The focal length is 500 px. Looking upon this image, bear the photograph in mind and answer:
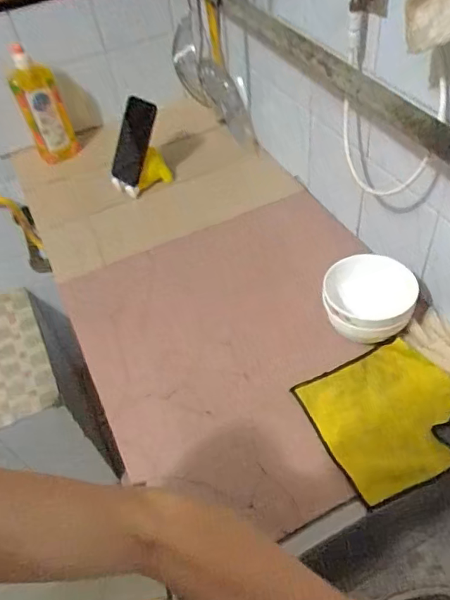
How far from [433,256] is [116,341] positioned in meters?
0.45

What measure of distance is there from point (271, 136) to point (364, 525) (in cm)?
68.9

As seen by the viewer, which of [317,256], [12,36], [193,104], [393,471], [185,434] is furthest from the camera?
[193,104]

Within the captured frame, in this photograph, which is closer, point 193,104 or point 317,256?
point 317,256

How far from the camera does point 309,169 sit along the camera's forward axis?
0.89 metres

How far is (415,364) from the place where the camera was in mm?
616

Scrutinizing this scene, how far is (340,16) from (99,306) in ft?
1.87

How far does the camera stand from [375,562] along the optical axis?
59.2 centimetres

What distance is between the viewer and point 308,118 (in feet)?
2.67

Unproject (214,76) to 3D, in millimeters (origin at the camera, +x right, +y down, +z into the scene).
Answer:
(-19, -439, 999)

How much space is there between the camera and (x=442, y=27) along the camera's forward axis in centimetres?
42.0

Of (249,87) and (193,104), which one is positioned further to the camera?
(193,104)

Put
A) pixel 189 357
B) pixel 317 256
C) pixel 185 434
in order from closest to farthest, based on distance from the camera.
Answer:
pixel 185 434 < pixel 189 357 < pixel 317 256

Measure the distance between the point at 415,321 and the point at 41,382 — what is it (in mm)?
818

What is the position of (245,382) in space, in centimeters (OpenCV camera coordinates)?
(2.7, 10.6, 63.2)

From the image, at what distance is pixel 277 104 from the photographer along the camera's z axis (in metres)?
0.89

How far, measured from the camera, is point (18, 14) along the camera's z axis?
103.7 cm

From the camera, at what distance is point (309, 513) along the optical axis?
20.25 inches

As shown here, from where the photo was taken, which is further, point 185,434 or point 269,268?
point 269,268

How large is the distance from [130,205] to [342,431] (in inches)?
22.39

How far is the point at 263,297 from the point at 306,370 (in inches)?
5.80

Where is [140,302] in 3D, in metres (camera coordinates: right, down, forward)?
(-0.129, 0.005, 0.764)

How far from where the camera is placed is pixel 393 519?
619mm
